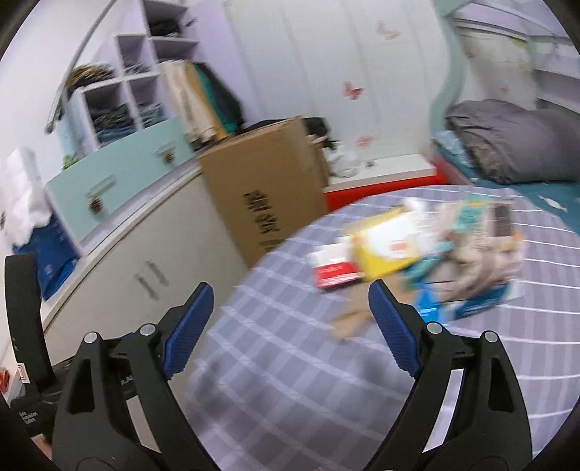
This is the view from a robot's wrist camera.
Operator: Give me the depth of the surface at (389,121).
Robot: approx. 49in
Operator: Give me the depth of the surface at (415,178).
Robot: approx. 43in
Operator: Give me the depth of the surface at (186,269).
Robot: approx. 33in
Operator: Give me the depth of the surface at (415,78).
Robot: approx. 41in
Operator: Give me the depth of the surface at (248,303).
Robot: approx. 11in
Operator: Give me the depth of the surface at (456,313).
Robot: approx. 6in
